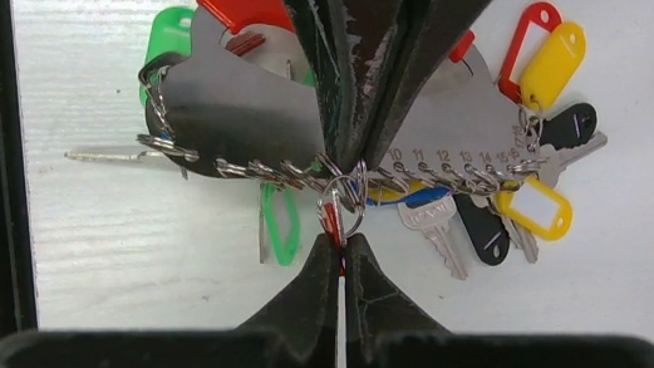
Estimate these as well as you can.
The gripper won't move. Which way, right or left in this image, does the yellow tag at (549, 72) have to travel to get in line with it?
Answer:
Left.
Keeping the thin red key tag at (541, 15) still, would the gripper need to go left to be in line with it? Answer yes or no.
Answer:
No.
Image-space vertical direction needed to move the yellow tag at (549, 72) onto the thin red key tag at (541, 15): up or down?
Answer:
Up.
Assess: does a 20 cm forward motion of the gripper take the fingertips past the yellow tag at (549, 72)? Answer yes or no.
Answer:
Yes.
